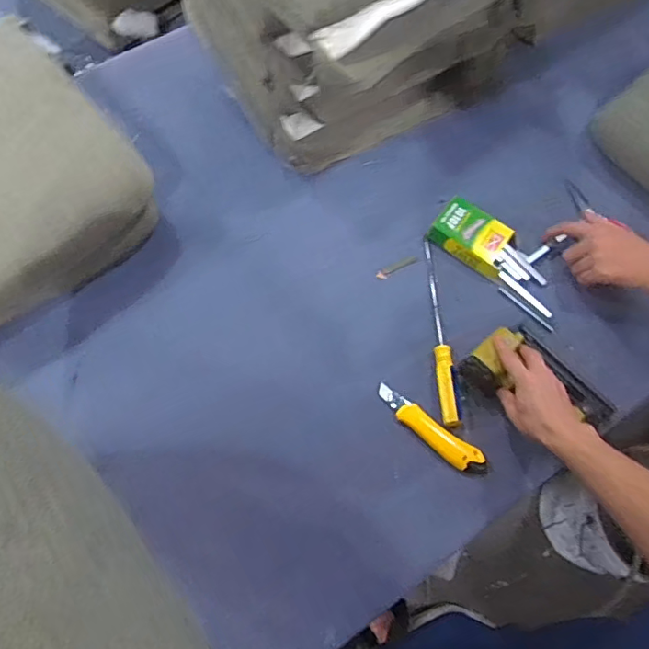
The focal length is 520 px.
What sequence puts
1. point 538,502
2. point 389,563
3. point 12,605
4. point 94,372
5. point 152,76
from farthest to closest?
point 538,502 → point 152,76 → point 94,372 → point 389,563 → point 12,605

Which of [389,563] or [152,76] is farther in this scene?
[152,76]

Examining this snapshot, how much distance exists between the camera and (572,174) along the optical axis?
863 millimetres

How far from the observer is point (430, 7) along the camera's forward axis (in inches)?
30.17

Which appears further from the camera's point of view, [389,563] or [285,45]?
[285,45]

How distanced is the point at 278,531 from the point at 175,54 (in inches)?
35.03

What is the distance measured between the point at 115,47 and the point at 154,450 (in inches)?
35.53

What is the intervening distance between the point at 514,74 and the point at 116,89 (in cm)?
73.7

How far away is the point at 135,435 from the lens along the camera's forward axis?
27.26 inches

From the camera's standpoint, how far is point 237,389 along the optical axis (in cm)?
72.1

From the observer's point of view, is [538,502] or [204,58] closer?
[204,58]

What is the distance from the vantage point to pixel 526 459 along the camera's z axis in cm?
69.2

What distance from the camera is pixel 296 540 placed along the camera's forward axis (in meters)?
0.67

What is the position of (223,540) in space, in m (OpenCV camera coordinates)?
(-0.131, 0.281, 0.669)

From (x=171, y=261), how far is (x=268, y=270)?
0.15 m

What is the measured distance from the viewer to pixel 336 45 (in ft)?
2.22

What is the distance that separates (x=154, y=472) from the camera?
2.221 ft

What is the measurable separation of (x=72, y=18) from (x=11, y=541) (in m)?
1.24

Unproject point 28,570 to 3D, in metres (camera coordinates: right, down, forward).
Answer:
(-0.178, 0.148, 0.310)

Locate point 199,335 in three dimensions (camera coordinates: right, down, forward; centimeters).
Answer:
(-18.5, 1.7, 75.8)

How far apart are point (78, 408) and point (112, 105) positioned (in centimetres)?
55.0

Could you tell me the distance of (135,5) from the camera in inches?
41.81

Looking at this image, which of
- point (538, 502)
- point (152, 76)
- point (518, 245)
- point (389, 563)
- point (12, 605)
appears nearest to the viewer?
point (12, 605)
